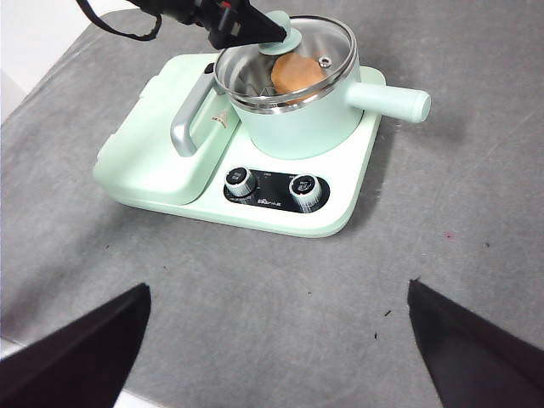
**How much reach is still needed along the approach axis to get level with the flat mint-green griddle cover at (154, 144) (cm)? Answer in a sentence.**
Measured along the approach axis, the fingertips are short of the flat mint-green griddle cover at (154, 144) by 40.0cm.

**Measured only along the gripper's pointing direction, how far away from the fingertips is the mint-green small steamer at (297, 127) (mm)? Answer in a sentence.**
The mint-green small steamer at (297, 127) lies ahead of the gripper tips, along the gripper axis, by 317mm.

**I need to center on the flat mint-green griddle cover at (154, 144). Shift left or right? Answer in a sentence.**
From the hand's current position, the flat mint-green griddle cover at (154, 144) is to the left.

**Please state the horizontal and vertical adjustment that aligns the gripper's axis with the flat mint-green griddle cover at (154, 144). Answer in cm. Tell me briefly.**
Shift 16.6cm left and 4.1cm down.

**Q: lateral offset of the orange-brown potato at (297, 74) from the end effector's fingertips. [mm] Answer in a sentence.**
The left/right displacement of the orange-brown potato at (297, 74) relative to the tool tip is 21mm right.

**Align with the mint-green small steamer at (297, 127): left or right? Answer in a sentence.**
Horizontally, the mint-green small steamer at (297, 127) is offset from the gripper to the right.

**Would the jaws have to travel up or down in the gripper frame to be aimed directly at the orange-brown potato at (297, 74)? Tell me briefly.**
It's up.

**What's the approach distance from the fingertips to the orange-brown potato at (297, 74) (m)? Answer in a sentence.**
The fingertips would draw even with the orange-brown potato at (297, 74) after a forward move of 0.339m.

